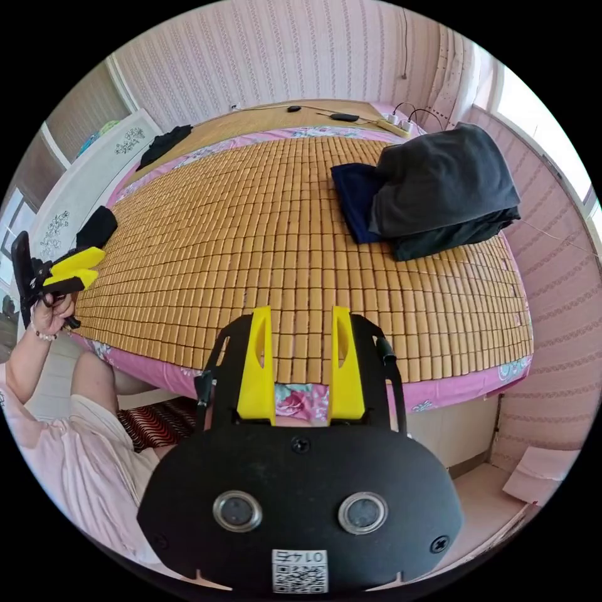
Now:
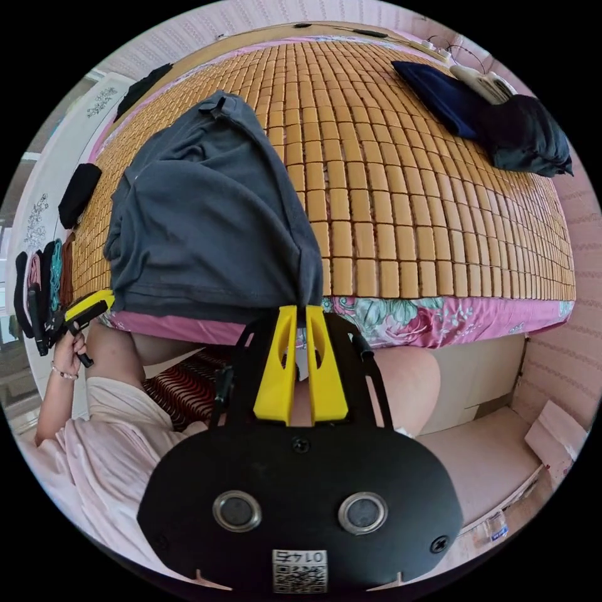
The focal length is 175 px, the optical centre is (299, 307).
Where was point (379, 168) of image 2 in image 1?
[275, 292]
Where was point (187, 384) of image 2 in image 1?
[152, 422]
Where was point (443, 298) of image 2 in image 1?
[311, 385]
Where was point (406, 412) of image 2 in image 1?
hidden
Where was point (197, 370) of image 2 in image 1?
[161, 414]
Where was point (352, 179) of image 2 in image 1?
[256, 301]
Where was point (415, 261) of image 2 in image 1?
[289, 358]
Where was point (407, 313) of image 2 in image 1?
[283, 393]
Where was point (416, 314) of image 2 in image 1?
[289, 394]
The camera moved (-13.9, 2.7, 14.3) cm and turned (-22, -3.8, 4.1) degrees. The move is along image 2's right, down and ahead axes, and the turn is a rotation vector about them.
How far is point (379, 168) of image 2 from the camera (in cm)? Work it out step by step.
Same point in image 1: (275, 292)
Lens distortion: too large to triangulate
Estimated depth ~ 17.7 cm
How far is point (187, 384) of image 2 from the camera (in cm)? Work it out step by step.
Same point in image 1: (152, 422)
Lens distortion: too large to triangulate
Estimated depth ~ 41.7 cm
